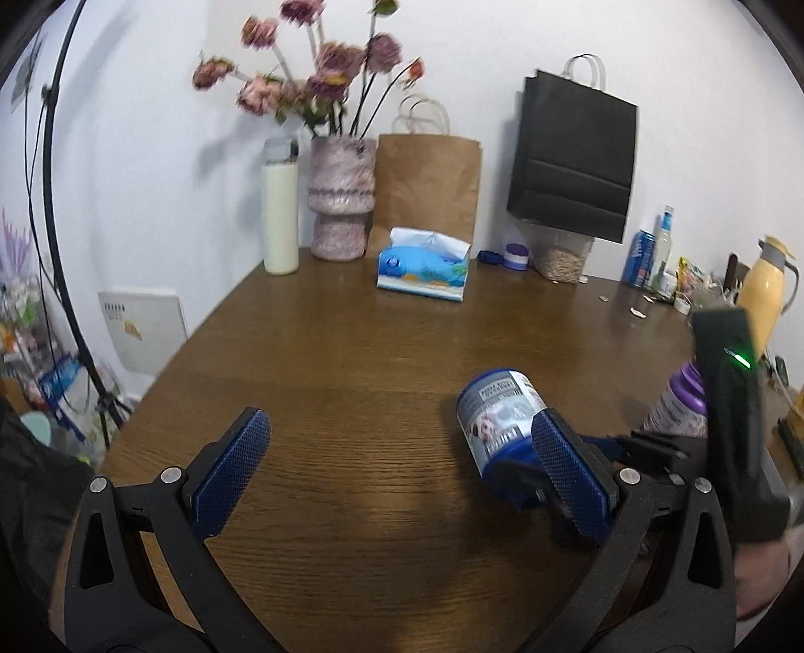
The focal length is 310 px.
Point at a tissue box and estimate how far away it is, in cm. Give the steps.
Position in the image: (428, 263)
Endpoints: (379, 255), (467, 270)
Apparent size = sqrt((467 - 379)**2 + (270 - 255)**2) = 89 px
True size ~ 13.1 cm
Depth = focal length * true size / apparent size = 310 * 13.1 / 89 = 45.6 cm
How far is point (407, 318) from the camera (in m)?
0.405
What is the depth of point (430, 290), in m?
0.459
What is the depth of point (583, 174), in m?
0.477
